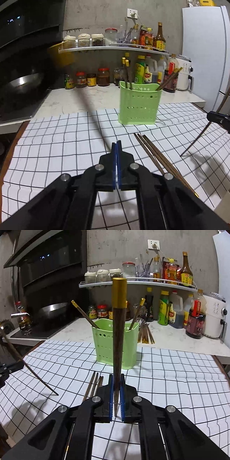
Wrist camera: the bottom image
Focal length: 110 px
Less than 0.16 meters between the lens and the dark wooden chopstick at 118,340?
yes
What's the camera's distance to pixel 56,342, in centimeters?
53.4 centimeters
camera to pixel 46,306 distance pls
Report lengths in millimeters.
911 millimeters
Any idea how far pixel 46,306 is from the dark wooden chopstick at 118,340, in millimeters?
1172 millimeters
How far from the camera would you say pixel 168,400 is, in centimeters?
22.8 centimeters
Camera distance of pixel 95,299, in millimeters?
821 millimeters
